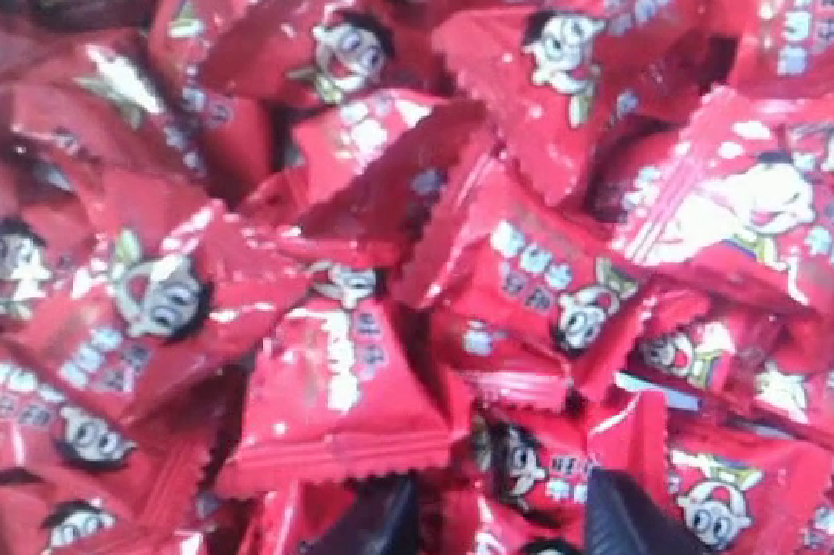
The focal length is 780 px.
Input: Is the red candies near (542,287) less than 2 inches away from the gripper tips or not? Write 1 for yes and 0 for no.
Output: 1
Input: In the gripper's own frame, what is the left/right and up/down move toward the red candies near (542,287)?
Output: 0.2 inches to the right / 1.4 inches up
